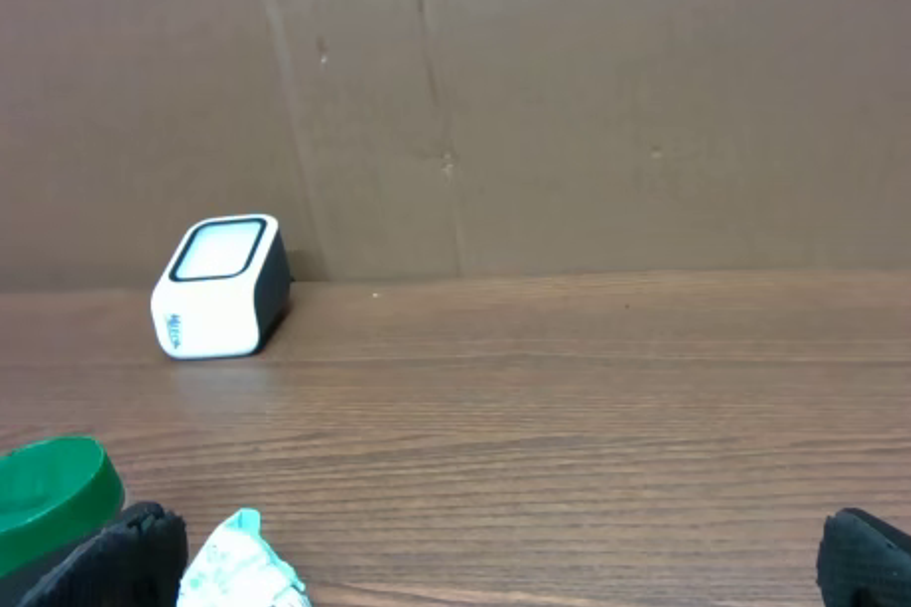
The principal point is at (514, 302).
Give the 3D coordinates of the green-lidded jar relative to the camera origin, in inches, with the axis convention x right, y up, z backward. (-8.0, -3.3, -10.8)
x, y, z in inches of the white barcode scanner relative to the camera (x right, y up, z backward)? (-9.7, 0.0, -20.9)
